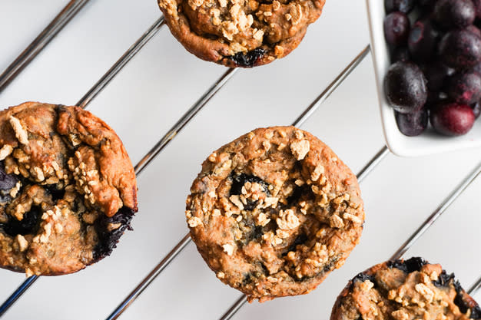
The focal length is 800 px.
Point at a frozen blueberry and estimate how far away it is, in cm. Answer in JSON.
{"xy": [406, 87], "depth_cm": 31.0}
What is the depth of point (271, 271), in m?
0.34
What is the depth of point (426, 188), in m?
0.38
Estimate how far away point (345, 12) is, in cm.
37.1
